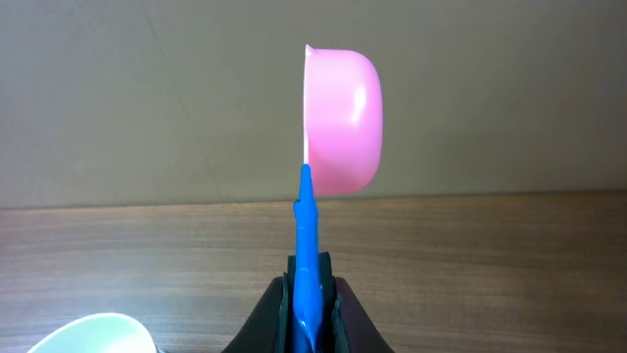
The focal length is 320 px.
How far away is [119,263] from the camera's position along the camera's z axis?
0.517 meters

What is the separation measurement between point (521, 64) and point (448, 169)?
18.1 cm

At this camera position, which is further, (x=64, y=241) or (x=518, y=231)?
(x=64, y=241)

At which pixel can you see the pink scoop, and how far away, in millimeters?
(342,117), 125 millimeters

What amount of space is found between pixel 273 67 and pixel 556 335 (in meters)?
0.474

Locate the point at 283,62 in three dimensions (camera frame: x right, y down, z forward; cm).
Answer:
(-3.3, -14.1, 39.4)

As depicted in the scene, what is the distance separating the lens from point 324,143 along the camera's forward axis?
12.8cm

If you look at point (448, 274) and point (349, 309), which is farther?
point (448, 274)

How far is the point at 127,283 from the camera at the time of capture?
489 millimetres

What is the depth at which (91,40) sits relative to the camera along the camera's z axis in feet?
1.274

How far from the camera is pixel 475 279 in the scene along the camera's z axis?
1.426 feet

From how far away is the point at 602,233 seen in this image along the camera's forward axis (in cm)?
46.3

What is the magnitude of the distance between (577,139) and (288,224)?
17.70 inches

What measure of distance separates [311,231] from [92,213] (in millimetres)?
665

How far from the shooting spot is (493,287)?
0.425 metres

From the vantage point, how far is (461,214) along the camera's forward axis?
1.686 feet

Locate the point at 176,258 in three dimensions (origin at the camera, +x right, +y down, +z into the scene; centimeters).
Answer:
(-21.6, 13.3, 51.3)

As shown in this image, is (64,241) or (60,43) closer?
(60,43)
